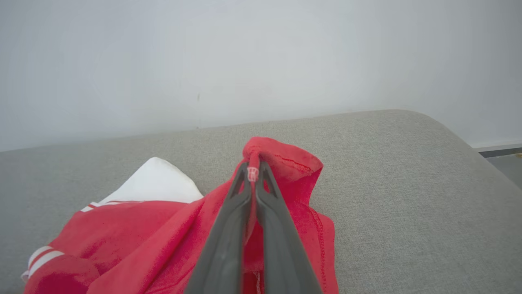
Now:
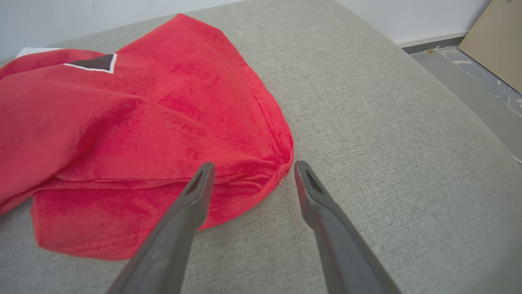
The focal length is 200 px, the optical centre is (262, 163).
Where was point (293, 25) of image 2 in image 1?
[421, 170]
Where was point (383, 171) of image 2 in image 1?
out of view
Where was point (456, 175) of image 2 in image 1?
out of view
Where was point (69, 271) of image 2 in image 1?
out of view
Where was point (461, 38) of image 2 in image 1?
out of view
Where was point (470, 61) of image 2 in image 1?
out of view
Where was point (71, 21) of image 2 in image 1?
[181, 111]
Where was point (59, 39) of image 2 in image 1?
[166, 123]
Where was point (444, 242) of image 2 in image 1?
out of view
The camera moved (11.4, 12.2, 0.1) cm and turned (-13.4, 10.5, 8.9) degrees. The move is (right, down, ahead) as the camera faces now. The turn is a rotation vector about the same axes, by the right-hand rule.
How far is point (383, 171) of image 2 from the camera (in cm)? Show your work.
Same point in image 1: out of view, so can't triangulate
Depth by eye ≈ 17.6 cm
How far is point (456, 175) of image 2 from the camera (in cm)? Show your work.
Same point in image 1: out of view, so can't triangulate
Depth by eye ≈ 17.8 cm
